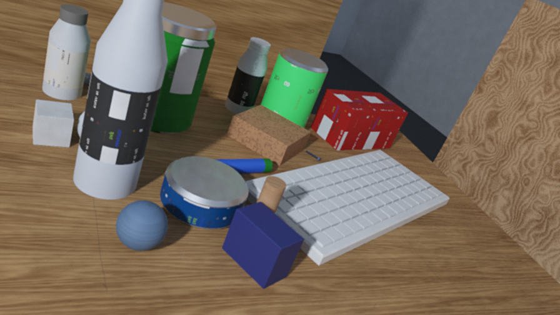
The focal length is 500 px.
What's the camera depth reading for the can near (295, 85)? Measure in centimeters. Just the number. 68.9
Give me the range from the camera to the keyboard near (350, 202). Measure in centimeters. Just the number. 59.0
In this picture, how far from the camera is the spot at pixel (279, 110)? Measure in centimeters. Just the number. 70.9
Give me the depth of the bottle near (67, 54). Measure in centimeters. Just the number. 57.3
